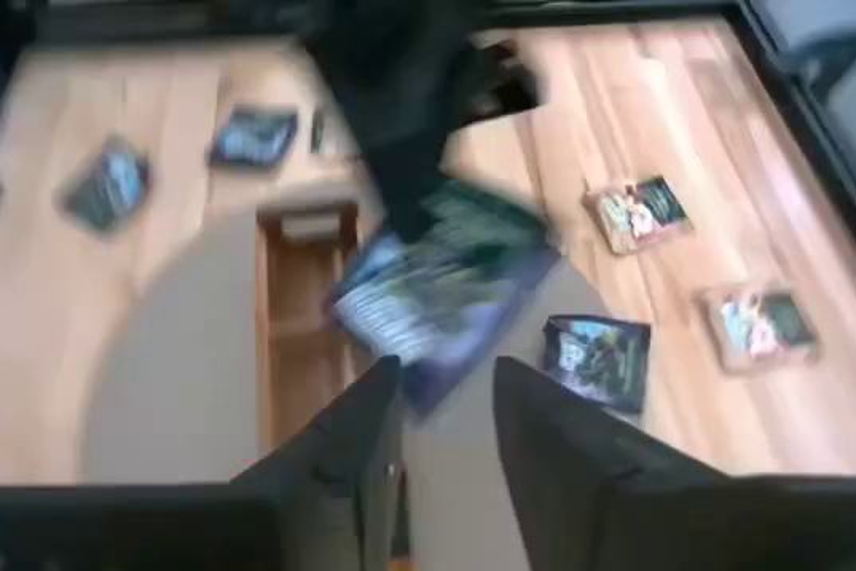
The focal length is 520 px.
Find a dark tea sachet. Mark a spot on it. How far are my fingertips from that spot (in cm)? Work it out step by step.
Where the fingertips would meet: at (453, 377), depth ~ 10.9 cm
Dark tea sachet: at (431, 295), depth ~ 16.9 cm
Ahead = object depth - fingertip depth = 16.9 - 10.9 = 6.0 cm
Right of the fingertips ~ -0.2 cm
Down from the fingertips ~ -1.7 cm
Straight-line distance = sqrt(ahead**2 + right**2 + down**2) = sqrt(6.0**2 + (-0.2)**2 + (-1.7)**2) = 6.2 cm
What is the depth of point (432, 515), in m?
0.321
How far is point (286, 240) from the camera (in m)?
0.373
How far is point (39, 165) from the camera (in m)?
0.447
